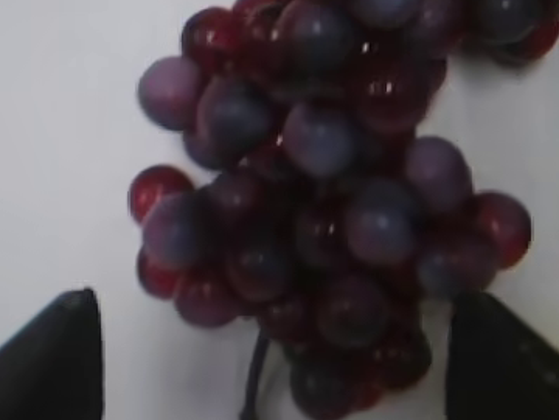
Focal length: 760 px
If I'm looking through this camera, how far away is the spot at pixel (353, 190)? No need to be exact.

around 0.18 m

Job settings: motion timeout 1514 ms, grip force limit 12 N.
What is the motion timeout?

The motion timeout is 1514 ms.

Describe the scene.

A bunch of dark red and purple grapes fills the middle of the view against a plain, pale surface. More grapes continue off the top edge, and a dark stem shows near the bottom. Two dark, blurry gripper fingers appear at the lower left and lower right corners.

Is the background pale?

Yes, the surface behind everything is a pale whitish grey.

Work out how far the spot at pixel (294, 195) is from the camera's viewpoint. No need to be exact.

around 0.18 m

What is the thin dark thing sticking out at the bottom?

It looks like a stem of the grape bunch.

So how far away from us is the spot at pixel (277, 406) in this picture? No need to be exact.

around 0.23 m

How far into the scene is the grape at (359, 151), counting from the camera? No need to be exact.

around 0.17 m

